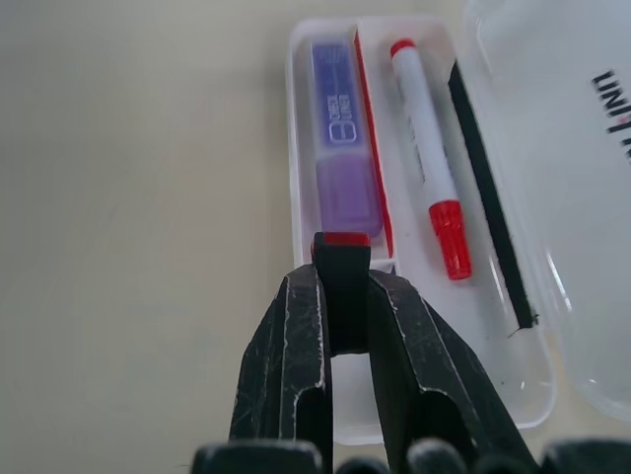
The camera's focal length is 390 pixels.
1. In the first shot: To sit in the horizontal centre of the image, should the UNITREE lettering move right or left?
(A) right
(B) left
B
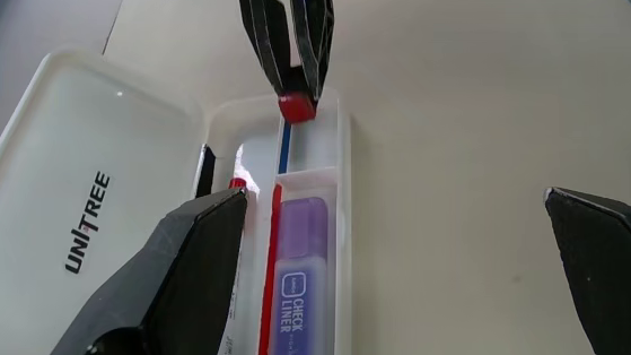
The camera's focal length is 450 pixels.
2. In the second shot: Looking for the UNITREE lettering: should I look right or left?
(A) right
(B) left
B
